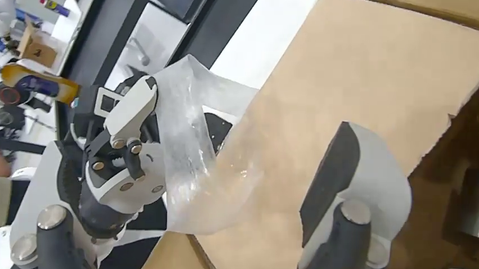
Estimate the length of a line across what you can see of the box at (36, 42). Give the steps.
Real span: about 18.6 cm
Endpoints: (22, 37), (55, 49)
Apparent span = sqrt((55 - 22)^2 + (49 - 37)^2) = 35 px
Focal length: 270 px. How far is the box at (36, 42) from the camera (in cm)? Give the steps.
Distance from the camera = focal length * real span / apparent span = 270 * 18.6 / 35 = 143.5 cm
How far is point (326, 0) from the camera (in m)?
0.200
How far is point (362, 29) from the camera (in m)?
0.176
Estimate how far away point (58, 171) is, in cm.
9.4
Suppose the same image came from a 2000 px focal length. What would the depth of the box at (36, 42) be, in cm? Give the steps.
Distance from the camera = focal length * real span / apparent span = 2000 * 18.6 / 35 = 1062.9 cm
